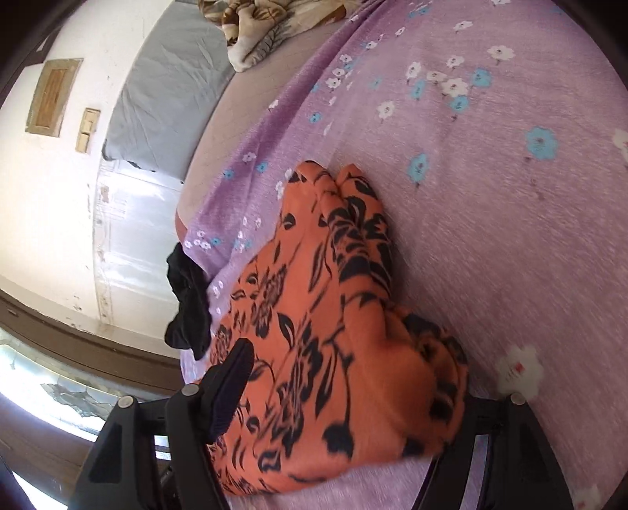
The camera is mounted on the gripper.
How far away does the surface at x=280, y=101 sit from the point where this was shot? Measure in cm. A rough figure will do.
Approx. 34 centimetres.
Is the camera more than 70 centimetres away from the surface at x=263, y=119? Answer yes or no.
No.
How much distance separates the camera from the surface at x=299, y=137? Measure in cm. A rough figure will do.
Approx. 35 centimetres.
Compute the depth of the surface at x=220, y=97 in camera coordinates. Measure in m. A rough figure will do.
Approx. 0.44 metres.
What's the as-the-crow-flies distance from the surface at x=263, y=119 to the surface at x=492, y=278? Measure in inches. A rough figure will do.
Approx. 17 inches.
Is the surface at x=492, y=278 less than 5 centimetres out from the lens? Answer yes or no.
No.
